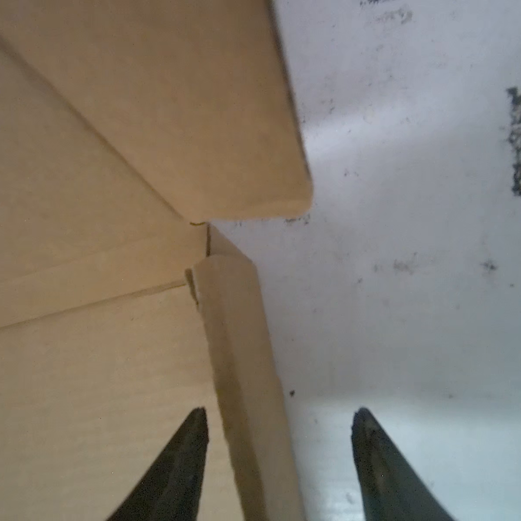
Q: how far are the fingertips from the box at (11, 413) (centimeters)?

approx 15.9 centimeters

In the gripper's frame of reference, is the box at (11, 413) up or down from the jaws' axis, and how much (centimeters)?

down 5.3 centimeters

